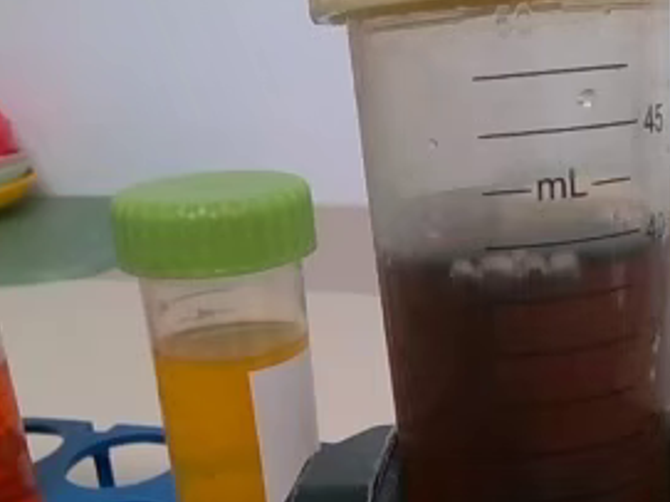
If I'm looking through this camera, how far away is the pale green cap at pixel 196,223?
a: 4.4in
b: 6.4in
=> b: 6.4in
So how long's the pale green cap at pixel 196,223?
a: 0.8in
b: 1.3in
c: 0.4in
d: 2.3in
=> b: 1.3in
